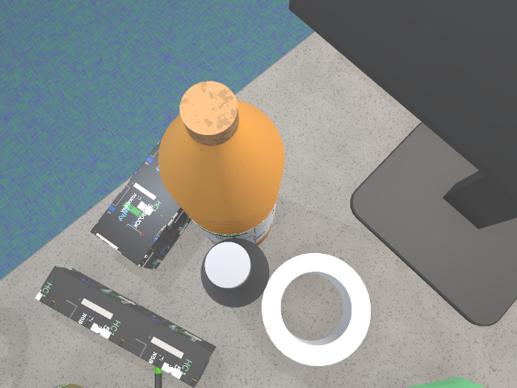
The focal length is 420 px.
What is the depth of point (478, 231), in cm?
50.6
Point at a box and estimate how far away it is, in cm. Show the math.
Pixel: (127, 324)
Edge pixels: (46, 280), (205, 367)
Apparent span = √((205 - 46)² + (367 - 280)²) = 181 px
True span ≈ 19.5 cm
Depth = focal length · true span / apparent span = 420 · 19.5 / 181 = 45.2 cm
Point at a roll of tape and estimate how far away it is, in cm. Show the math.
Pixel: (347, 325)
Edge pixels: (316, 253), (316, 365)
Apparent span = 365 - 253 = 112 px
True span ≈ 11.5 cm
Depth = focal length · true span / apparent span = 420 · 11.5 / 112 = 43.1 cm
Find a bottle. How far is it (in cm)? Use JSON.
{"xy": [223, 164], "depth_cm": 24.6}
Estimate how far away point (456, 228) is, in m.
0.507
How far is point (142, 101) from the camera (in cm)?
128.0
